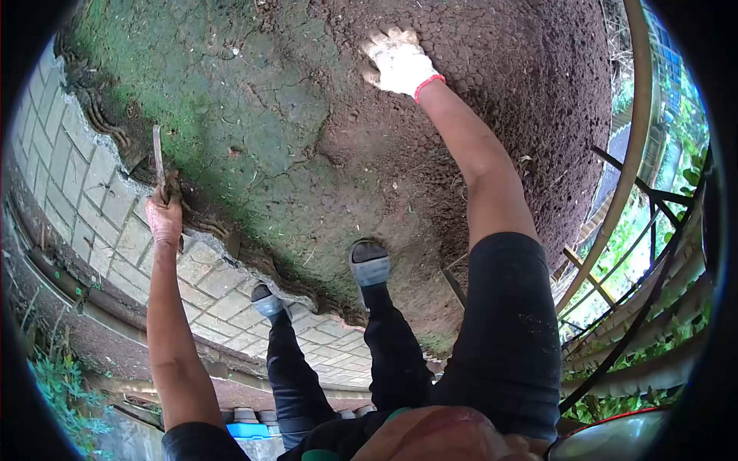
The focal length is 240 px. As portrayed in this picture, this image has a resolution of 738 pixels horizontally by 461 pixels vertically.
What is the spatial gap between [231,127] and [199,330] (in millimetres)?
911

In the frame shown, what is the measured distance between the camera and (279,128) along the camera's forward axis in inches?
15.08

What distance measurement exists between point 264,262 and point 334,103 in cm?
38.8

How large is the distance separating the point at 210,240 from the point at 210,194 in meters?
0.10

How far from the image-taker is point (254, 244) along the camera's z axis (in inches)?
20.94

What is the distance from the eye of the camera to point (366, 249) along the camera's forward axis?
0.59 meters

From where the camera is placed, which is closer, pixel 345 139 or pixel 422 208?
pixel 345 139

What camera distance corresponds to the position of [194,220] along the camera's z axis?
391mm

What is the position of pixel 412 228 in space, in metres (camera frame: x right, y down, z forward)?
(0.148, 0.006, 0.662)

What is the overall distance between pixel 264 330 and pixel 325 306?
0.43m

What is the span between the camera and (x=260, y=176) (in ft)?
1.43

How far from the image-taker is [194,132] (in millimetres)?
336

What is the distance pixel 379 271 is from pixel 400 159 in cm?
30.1

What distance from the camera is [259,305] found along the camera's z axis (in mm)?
731

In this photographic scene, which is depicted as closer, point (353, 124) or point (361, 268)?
point (353, 124)

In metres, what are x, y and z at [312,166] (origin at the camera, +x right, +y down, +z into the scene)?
(-0.098, -0.121, 0.460)

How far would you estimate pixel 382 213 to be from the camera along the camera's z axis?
59.3cm

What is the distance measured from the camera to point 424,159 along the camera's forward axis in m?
0.54

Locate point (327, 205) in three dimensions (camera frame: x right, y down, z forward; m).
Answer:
(-0.073, -0.045, 0.511)

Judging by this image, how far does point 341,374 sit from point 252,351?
0.85 metres
